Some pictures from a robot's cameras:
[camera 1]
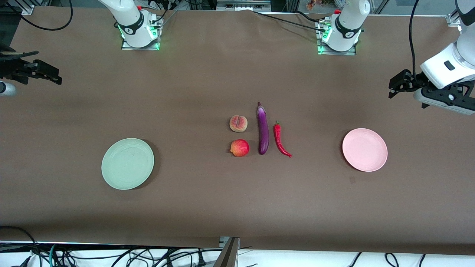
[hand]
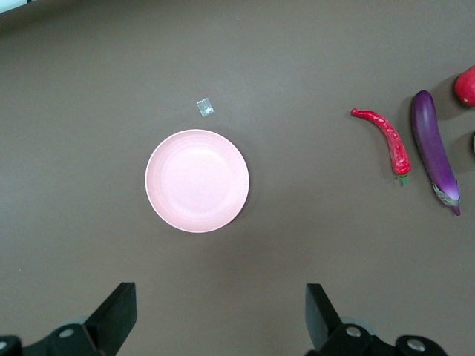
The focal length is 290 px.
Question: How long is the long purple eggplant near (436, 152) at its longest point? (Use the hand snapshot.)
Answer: 22.9 cm

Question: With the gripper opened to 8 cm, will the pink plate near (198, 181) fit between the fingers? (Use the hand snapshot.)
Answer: no

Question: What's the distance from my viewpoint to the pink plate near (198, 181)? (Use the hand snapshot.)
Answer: 56.1 cm

